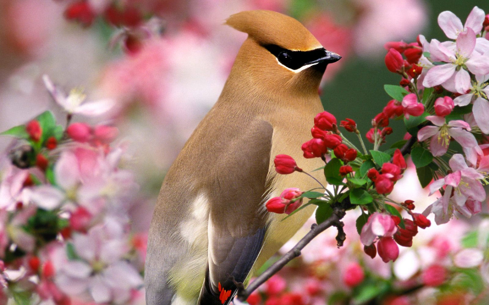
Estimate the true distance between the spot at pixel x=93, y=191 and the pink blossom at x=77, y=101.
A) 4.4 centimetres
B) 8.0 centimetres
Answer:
A)
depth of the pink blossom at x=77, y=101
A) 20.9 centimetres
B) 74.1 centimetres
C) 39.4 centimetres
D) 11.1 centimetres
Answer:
C)
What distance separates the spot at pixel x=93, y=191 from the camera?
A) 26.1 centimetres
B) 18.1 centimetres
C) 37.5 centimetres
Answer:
C)
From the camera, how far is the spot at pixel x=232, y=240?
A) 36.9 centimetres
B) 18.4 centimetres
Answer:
A)
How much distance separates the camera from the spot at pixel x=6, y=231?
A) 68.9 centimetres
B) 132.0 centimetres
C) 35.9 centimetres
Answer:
C)
